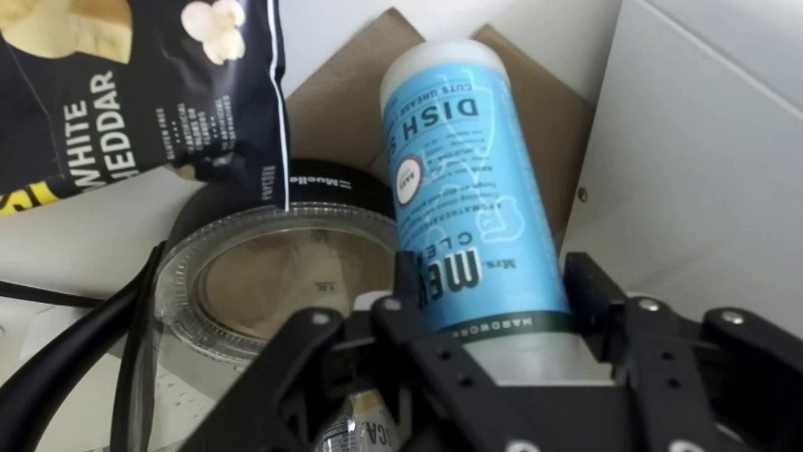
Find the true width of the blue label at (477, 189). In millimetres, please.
~53 millimetres.
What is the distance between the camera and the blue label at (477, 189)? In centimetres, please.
~16 centimetres.
